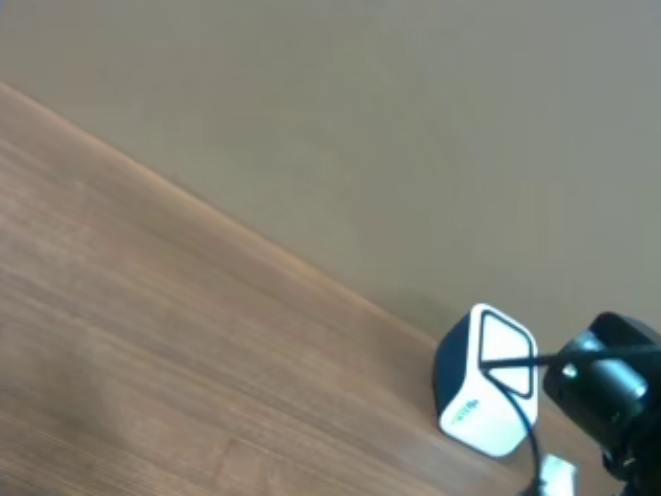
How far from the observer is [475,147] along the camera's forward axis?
64.5 centimetres

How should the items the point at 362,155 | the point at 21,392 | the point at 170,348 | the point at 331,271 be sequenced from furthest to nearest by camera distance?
the point at 331,271 → the point at 362,155 → the point at 170,348 → the point at 21,392

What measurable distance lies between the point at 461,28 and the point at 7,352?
0.437m

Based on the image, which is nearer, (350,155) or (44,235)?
(44,235)

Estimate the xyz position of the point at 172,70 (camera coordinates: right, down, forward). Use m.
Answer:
(-0.141, -0.159, 0.631)

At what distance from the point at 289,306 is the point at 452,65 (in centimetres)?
26.2

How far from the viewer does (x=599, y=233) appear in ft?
2.224

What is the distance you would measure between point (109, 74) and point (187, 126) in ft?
0.264

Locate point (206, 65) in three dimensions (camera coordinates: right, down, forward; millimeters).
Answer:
(-111, -162, 627)

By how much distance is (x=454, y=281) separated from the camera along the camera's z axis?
0.716 m

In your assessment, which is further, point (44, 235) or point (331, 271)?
point (331, 271)

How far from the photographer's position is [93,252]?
0.534 m

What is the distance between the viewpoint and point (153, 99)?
645mm

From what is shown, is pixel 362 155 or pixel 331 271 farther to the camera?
pixel 331 271

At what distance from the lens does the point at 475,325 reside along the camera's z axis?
65.2 centimetres

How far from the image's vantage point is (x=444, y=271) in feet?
2.330

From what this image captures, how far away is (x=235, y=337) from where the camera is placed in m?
0.553

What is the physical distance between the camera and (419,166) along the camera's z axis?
0.657 meters

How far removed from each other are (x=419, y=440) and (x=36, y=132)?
43.1cm

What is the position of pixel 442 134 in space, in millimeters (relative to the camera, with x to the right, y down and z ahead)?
(105, -105, 641)

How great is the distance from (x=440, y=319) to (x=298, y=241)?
0.178 meters

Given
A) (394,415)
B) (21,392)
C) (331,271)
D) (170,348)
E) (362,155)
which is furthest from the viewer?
(331,271)

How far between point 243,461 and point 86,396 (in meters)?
0.111
